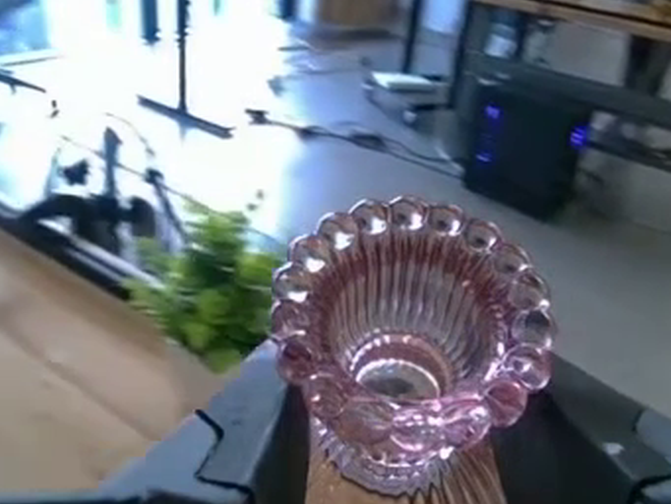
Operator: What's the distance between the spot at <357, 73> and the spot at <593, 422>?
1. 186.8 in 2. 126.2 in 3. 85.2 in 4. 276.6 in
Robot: 1
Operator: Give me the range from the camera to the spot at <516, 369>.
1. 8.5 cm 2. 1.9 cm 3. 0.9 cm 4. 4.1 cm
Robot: 1
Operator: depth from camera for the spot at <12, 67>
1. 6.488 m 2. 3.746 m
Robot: 2
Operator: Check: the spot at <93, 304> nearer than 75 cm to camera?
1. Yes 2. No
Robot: 1
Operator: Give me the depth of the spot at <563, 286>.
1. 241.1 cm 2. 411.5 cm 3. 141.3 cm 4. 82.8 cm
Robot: 1
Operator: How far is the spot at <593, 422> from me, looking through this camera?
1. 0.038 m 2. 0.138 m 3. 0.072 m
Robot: 3
